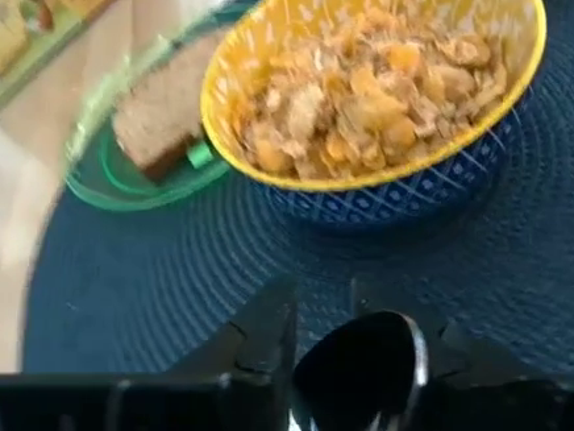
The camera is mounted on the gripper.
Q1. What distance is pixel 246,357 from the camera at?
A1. 63 mm

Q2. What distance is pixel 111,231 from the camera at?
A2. 230 mm

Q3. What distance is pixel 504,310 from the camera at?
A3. 140 mm

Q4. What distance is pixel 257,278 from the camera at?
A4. 181 mm

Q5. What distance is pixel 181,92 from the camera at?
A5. 260 mm

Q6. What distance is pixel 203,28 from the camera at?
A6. 313 mm

